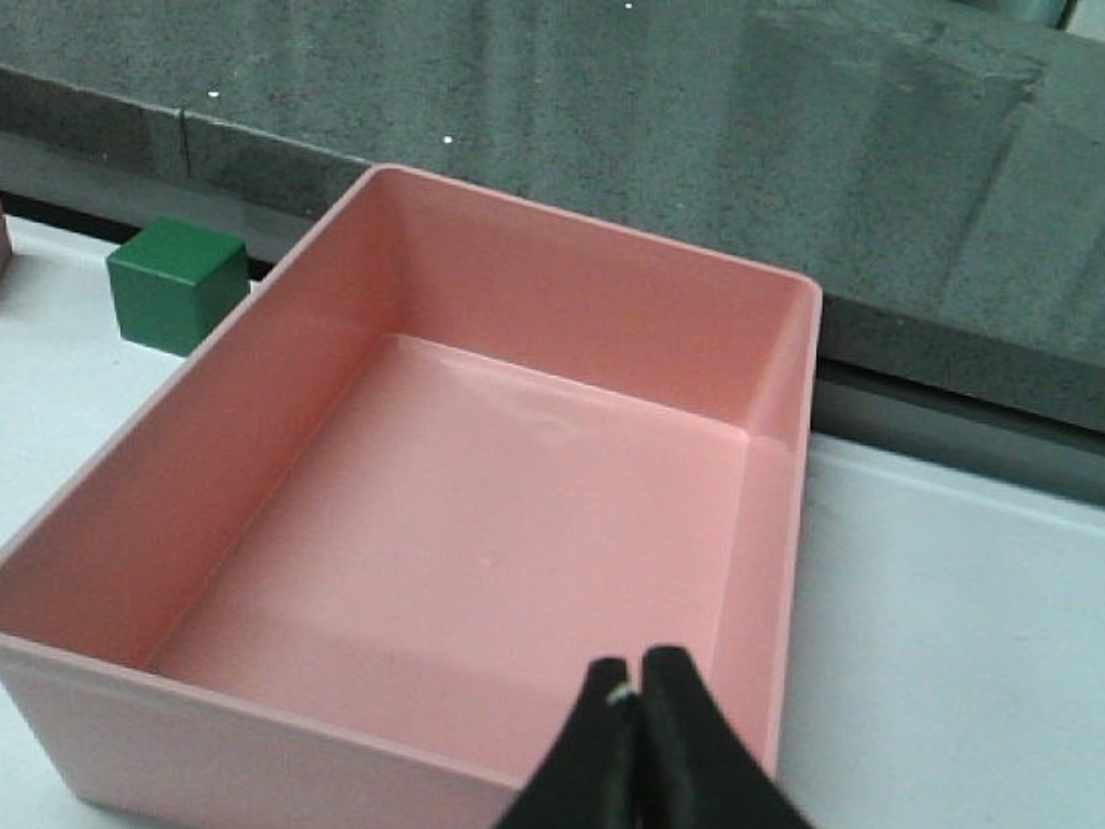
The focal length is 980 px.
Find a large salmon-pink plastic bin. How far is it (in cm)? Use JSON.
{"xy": [478, 522], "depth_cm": 47.0}
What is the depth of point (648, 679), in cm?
10.4
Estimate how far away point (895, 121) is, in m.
0.724
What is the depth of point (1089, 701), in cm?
47.0
